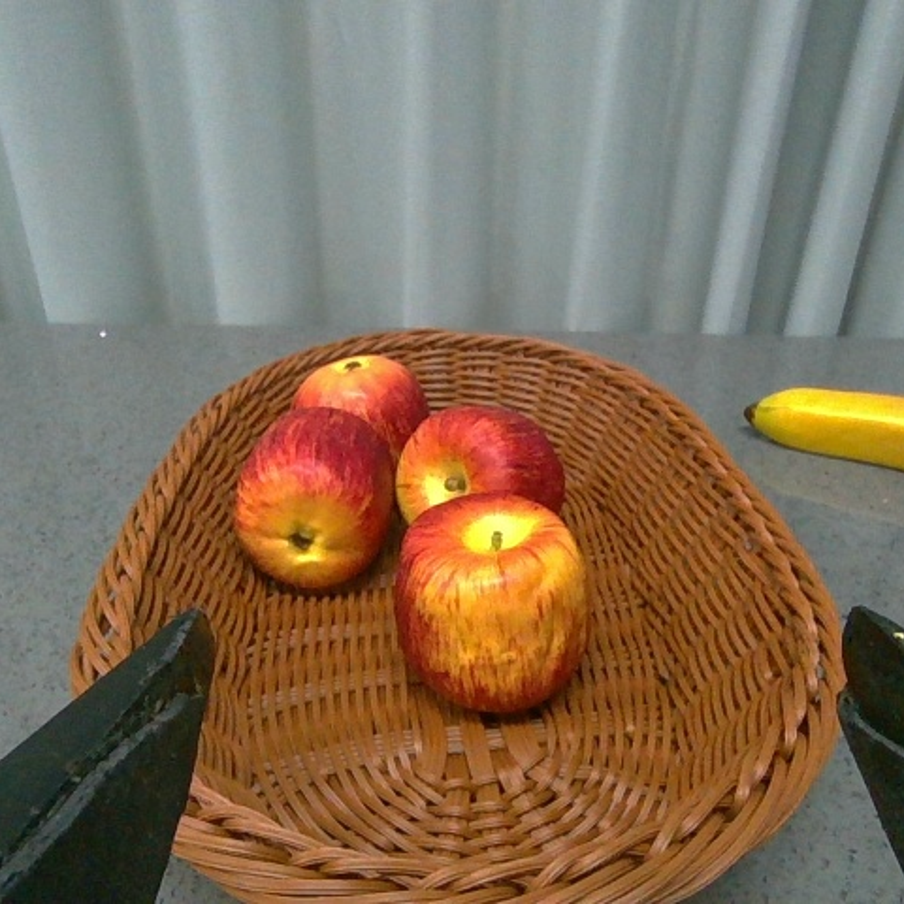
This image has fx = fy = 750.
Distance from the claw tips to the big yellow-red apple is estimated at 137 mm.
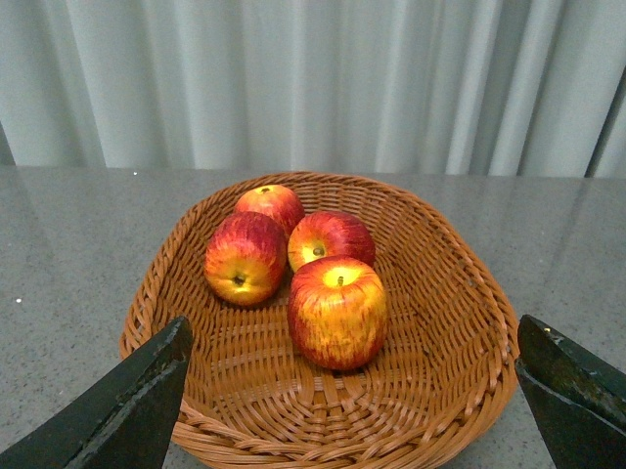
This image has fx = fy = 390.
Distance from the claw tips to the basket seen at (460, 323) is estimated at 191 mm.
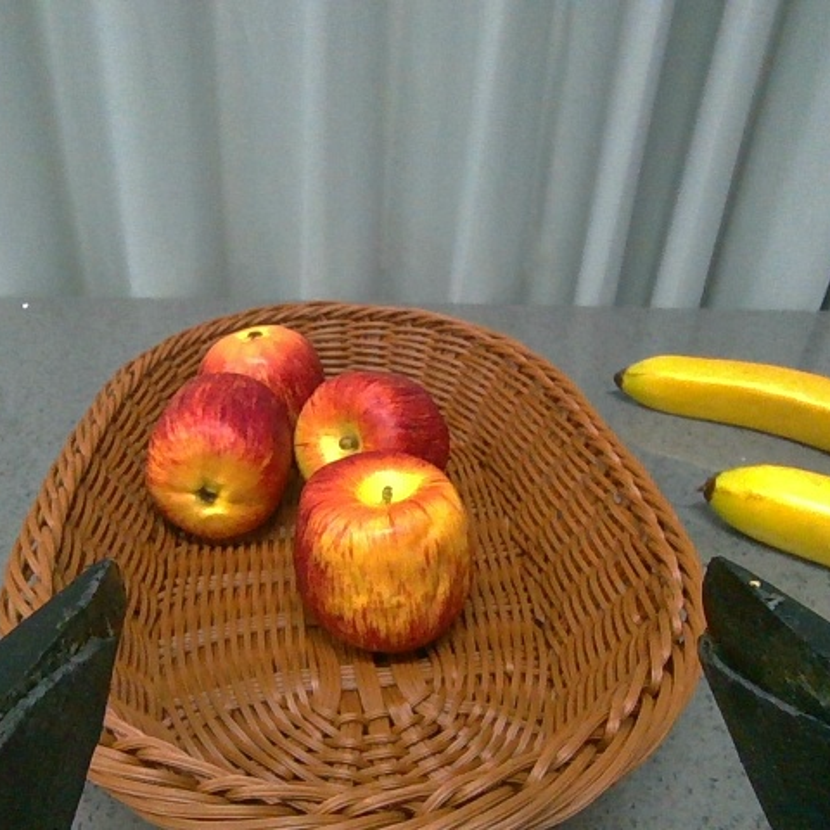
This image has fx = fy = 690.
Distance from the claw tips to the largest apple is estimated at 138 mm.
